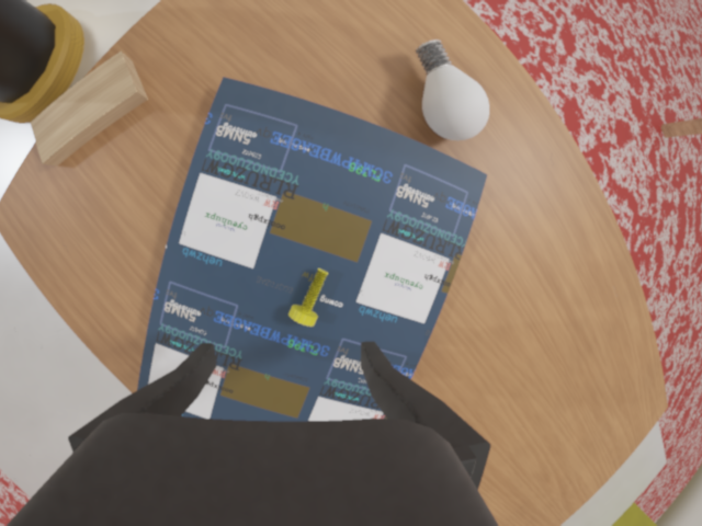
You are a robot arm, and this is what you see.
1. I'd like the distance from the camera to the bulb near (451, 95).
15.7 centimeters
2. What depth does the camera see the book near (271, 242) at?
17.5 centimeters
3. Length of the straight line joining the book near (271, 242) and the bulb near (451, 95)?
12.1 centimeters
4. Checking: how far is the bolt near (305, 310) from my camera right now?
17.4 centimeters
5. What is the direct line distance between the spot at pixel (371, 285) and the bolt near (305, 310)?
3.9 centimeters
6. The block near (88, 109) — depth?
14.3 centimeters
